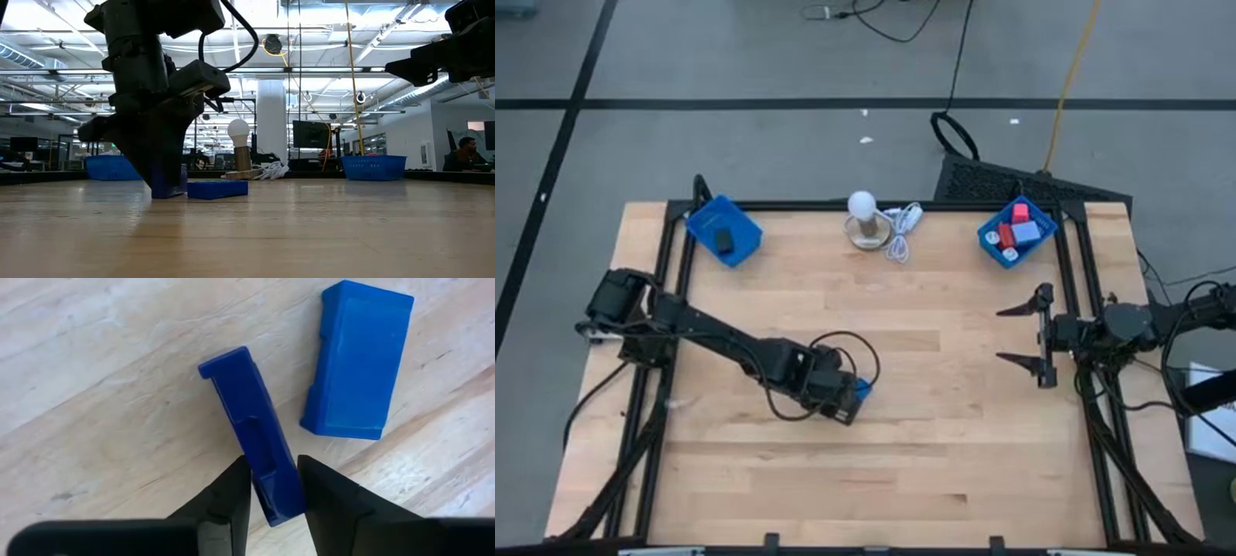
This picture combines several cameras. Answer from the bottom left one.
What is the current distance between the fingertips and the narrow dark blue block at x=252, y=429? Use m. 0.036m
